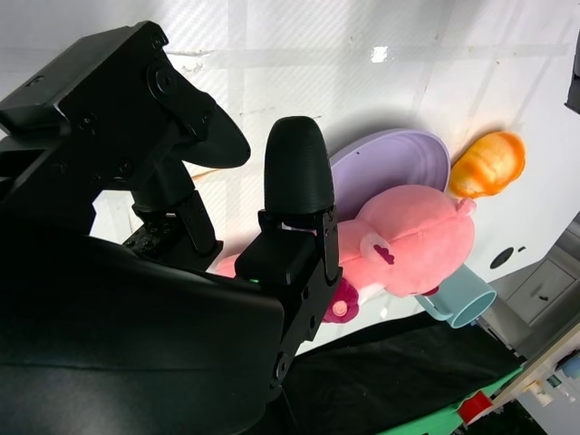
Which is further into the scene, pixel <545, 53> or pixel <461, 217>?
pixel <545, 53>
Work out how far pixel <507, 337> is from the camera's viewpoint.
~207.9 cm
Is pixel <59, 184> set back farther from the camera than pixel <363, 201>?
no
From where this photo was taken, how far away is pixel <250, 216>?
~32.7 cm
the depth at pixel <521, 17>?
~32.6 cm
Not the pixel distance, the real one: how far is pixel <250, 216> from pixel <59, 184>?
~26.2 cm
